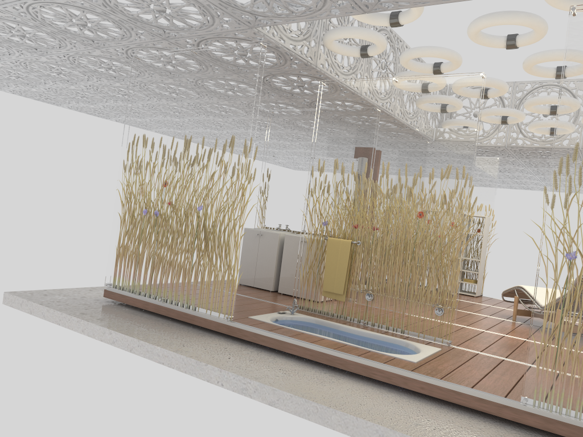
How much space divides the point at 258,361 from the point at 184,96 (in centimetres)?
275

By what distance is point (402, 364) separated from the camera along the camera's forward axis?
12.8 feet

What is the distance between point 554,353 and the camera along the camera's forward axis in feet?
10.5

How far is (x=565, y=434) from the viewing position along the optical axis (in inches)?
124

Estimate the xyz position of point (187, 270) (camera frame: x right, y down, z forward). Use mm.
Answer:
(-1020, 511, 4956)

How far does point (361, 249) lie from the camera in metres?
5.32

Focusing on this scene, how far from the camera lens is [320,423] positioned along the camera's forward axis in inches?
130

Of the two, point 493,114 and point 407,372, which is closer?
point 407,372

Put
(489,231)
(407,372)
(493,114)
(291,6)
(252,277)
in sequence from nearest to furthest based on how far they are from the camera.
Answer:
(407,372), (291,6), (252,277), (493,114), (489,231)

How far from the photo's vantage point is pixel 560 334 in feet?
10.4

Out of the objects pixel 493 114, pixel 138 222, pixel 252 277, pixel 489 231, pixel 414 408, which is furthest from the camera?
pixel 489 231

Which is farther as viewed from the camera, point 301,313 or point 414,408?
point 301,313

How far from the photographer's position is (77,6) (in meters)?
4.87

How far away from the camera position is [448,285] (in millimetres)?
4801

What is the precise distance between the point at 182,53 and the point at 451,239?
3.28 metres

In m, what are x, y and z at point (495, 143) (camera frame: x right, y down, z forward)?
(3.84, -1.42, 9.50)

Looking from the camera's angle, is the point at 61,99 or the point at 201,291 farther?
the point at 61,99

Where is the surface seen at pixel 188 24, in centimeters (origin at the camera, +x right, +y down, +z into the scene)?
(-102, -192, 498)

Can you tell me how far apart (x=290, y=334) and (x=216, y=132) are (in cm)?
203

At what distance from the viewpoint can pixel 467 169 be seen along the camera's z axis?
4783 mm

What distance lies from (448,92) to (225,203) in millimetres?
2428

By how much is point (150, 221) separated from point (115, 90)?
13.9 ft

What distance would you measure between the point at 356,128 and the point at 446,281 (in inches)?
73.4
